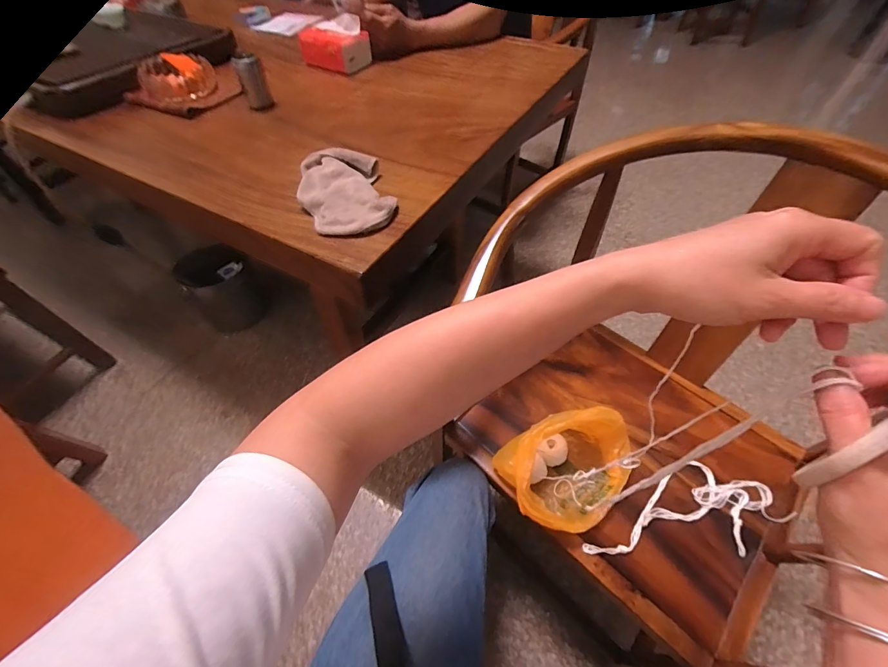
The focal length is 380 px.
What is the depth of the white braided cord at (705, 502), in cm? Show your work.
Edges: (582, 550), (798, 512)
Real size ≈ 33.9 cm
Apparent size = √((798 − 582)² + (550 − 512)²) = 219 px
Distance from the camera = focal length × real size / apparent size = 380 × 33.9 / 219 = 58.8 cm
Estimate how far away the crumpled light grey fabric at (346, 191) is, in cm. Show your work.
Edges: (296, 199), (397, 199)
Real size ≈ 14.4 cm
Apparent size = 397 − 296 = 101 px
Distance from the camera = focal length × real size / apparent size = 380 × 14.4 / 101 = 54.2 cm
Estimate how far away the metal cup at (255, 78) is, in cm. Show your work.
Edges: (241, 52), (265, 110)
Real size ≈ 11.8 cm
Apparent size = √((265 − 241)² + (110 − 52)²) = 63 px
Distance from the camera = focal length × real size / apparent size = 380 × 11.8 / 63 = 71.2 cm
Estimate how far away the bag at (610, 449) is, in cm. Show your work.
Edges: (493, 469), (629, 470)
Real size ≈ 20.8 cm
Apparent size = √((629 − 493)² + (470 − 469)²) = 136 px
Distance from the camera = focal length × real size / apparent size = 380 × 20.8 / 136 = 58.1 cm
